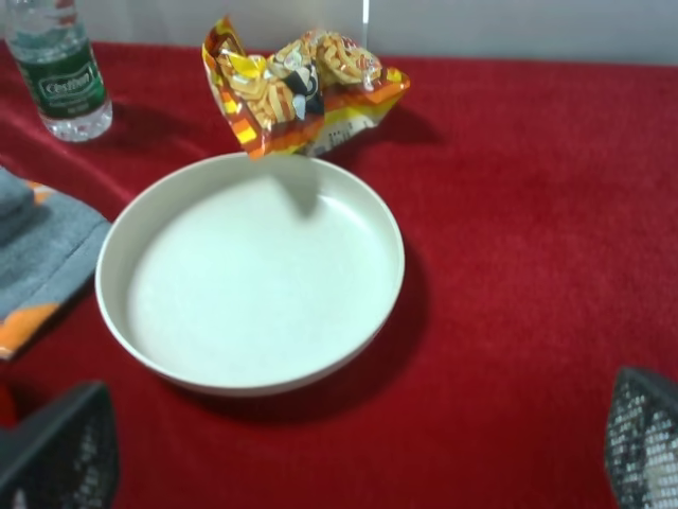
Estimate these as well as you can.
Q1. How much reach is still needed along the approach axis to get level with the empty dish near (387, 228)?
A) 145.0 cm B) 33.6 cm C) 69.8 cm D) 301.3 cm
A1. B

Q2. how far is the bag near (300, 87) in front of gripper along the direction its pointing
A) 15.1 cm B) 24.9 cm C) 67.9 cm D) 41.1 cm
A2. D

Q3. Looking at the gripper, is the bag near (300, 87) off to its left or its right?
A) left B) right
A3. A

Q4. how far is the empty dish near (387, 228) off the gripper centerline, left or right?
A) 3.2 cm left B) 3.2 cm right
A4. B

